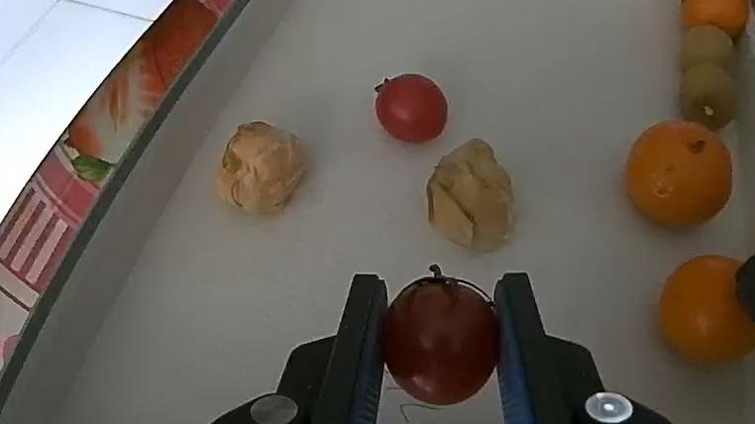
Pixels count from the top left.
Suppose the lens is sharp at the distance of the dark red round fruit at 439,343. Is the small red round fruit at 412,109 blurry from being behind the focus or in front of the focus?
A. in front of the focus B. behind the focus

B. behind the focus

Suppose the frame gets spun around a half turn. Would the small red round fruit at 412,109 then be to the left or right of the small orange at 716,4?
A. right B. left

A. right

Rebuilding this photo as paper cutout layers, should the large orange at 679,170 be placed behind the dark red round fruit at 439,343?
A. no B. yes

B. yes

Of the small red round fruit at 412,109 and the large orange at 679,170, how many sit further left in the photo than the large orange at 679,170: none or one?
A. one B. none

A. one

Drag the small orange at 716,4 horizontally toward the nearest side edge of the frame. Which of its sides is at the back, left or right?
A. right B. left

B. left

